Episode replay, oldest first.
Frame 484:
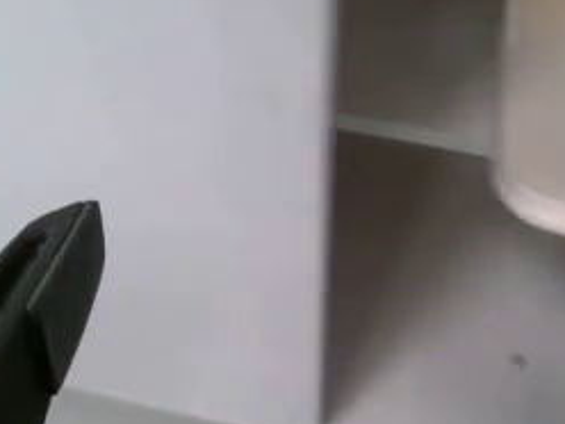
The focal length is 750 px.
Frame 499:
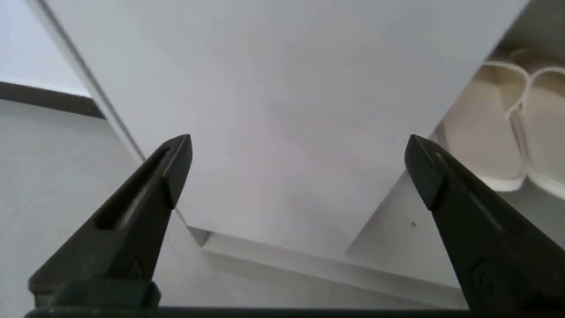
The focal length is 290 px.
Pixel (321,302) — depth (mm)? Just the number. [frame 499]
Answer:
502
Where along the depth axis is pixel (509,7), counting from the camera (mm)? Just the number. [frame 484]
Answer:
321
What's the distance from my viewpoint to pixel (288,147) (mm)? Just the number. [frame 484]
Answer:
239
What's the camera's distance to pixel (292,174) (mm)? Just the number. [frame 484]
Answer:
249
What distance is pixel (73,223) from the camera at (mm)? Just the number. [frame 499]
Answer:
600
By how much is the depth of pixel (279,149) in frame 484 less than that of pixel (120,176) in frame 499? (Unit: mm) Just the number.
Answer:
410
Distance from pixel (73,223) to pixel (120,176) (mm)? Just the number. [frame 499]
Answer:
129
